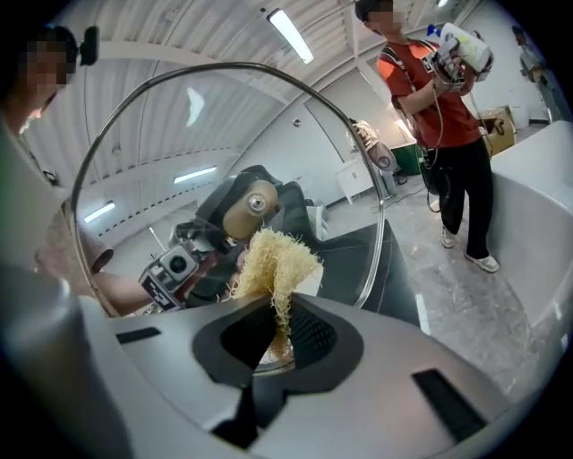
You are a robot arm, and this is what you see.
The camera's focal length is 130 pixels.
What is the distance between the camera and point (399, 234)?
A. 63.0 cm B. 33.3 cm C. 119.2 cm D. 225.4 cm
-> C
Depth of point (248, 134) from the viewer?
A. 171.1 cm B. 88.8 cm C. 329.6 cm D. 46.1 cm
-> C
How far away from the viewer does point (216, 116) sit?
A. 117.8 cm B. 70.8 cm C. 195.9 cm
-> C
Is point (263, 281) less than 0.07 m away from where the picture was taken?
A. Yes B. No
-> B
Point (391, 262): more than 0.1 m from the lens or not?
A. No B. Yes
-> B
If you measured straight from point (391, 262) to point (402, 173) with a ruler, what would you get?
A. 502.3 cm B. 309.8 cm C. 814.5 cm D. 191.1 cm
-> B
